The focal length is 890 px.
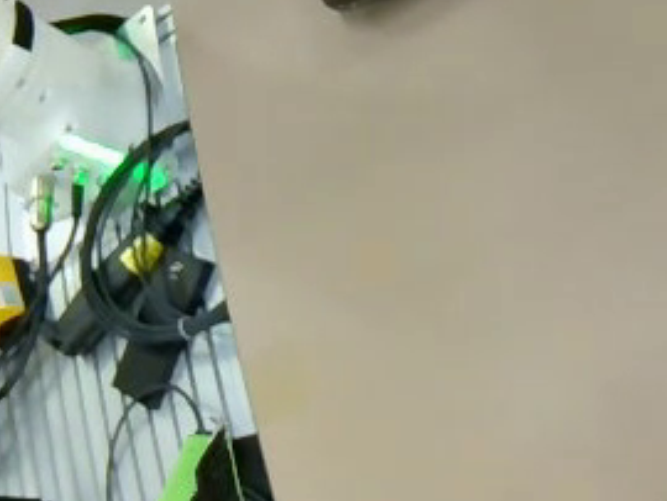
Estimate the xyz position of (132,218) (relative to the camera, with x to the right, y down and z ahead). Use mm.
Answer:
(-204, -30, 887)

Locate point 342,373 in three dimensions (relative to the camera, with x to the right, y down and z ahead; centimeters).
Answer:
(0.4, 7.8, 55.9)

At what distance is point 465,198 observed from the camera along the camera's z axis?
0.540 m

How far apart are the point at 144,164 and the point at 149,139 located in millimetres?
29

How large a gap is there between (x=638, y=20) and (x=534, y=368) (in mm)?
218

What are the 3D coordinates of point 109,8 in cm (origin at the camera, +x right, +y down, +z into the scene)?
(-61.8, -63.7, 230.5)

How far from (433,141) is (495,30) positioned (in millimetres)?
84

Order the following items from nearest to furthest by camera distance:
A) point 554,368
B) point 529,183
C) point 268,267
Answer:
point 554,368, point 529,183, point 268,267

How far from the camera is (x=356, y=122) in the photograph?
0.603m

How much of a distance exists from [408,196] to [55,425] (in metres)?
0.538

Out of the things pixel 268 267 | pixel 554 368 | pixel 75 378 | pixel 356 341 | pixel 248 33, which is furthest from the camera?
pixel 75 378

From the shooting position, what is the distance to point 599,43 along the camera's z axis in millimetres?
515

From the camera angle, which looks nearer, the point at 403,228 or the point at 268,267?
the point at 403,228

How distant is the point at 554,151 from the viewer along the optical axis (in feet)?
1.688

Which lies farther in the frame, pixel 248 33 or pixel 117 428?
pixel 117 428

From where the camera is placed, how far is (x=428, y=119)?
571 millimetres

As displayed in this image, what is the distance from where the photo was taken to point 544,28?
53.9cm

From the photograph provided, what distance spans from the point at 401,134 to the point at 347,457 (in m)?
0.210

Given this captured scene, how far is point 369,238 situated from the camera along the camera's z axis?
0.573 metres

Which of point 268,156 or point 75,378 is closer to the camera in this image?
point 268,156

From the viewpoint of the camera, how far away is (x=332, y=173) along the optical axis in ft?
1.983

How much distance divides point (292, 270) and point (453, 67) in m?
0.172

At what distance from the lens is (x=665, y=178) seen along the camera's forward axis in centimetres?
47.0
